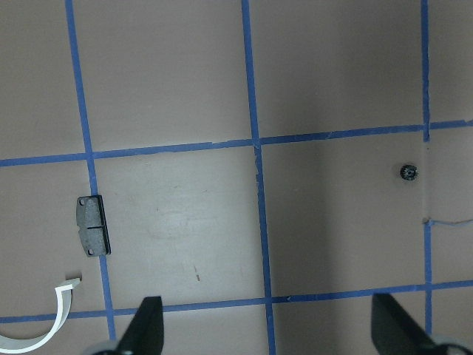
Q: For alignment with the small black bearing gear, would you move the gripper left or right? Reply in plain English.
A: right
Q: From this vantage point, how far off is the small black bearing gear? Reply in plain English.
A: It's about 19.0 inches away.
